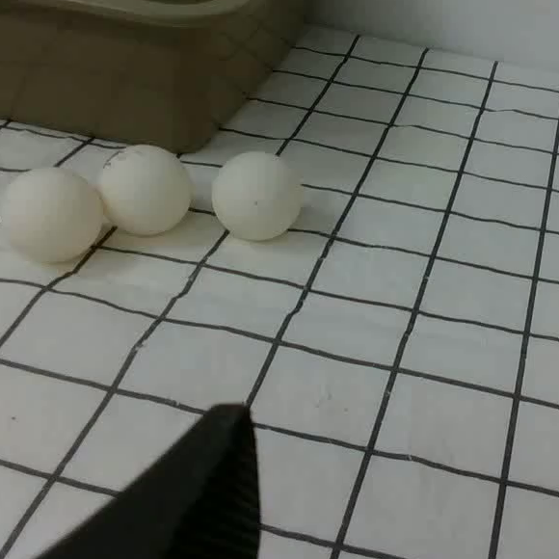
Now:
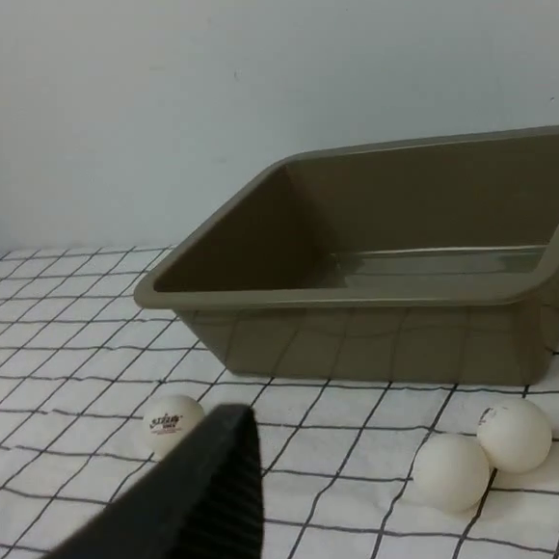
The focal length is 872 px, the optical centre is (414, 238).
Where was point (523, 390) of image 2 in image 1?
[173, 157]
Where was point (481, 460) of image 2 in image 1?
[94, 208]
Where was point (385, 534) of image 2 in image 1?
out of view
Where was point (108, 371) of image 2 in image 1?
out of view
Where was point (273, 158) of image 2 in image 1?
out of view
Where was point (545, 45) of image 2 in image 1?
out of view
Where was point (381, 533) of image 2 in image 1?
out of view
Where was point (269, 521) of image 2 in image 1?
out of view
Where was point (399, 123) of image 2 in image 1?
out of view
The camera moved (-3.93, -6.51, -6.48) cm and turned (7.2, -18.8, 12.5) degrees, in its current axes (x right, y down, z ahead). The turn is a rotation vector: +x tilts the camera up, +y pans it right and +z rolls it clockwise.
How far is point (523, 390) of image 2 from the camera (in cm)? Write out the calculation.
Match in image 1: (173, 157)
Lens distortion: small
With the camera's turn undone = (173, 157) rotated by (-7.2, 18.8, -12.5) degrees = (464, 289)
Disparity in y = 289 - 390 = -101 px
Pixels from centre = 289 - 238 = 51 px
Depth = (focal length · move down - pixels from centre · move ahead) / disparity = (872 · (-6.51) - 51 · (-6.48)) / (-101) = (-5676.72 - (-330.48)) / (-101) = -5346.24 / (-101) = 52.9 cm
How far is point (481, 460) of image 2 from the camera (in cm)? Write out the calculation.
Match in image 1: (94, 208)
Lens distortion: small
With the camera's turn undone = (94, 208) rotated by (-7.2, 18.8, -12.5) degrees = (403, 353)
Disparity in y = 353 - 460 = -107 px
Pixels from centre = 353 - 238 = 115 px
Depth = (focal length · move down - pixels from centre · move ahead) / disparity = (872 · (-6.51) - 115 · (-6.48)) / (-107) = (-5676.72 - (-745.2)) / (-107) = -4931.52 / (-107) = 46.1 cm
